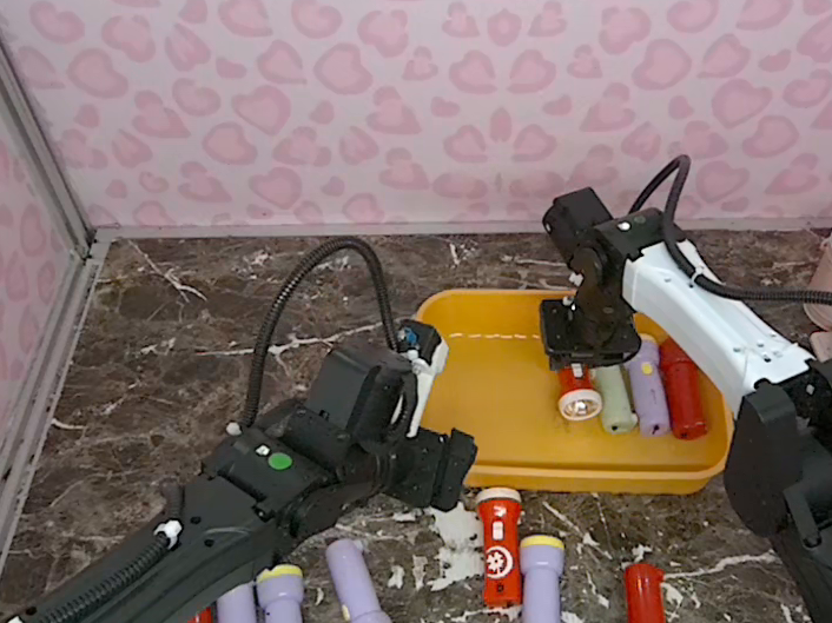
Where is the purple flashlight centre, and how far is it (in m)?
(541, 556), 0.894 m
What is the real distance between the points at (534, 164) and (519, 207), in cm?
8.2
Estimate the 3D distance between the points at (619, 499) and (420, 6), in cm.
60.0
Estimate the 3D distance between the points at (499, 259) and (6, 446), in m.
0.66
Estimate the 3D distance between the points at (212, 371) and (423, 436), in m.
0.45
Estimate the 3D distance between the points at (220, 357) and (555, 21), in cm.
57.6
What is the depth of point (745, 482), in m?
0.68
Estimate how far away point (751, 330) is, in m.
0.70
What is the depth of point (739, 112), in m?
1.12
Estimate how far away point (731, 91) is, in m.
1.10
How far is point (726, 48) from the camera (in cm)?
106.4
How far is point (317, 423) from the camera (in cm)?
62.6
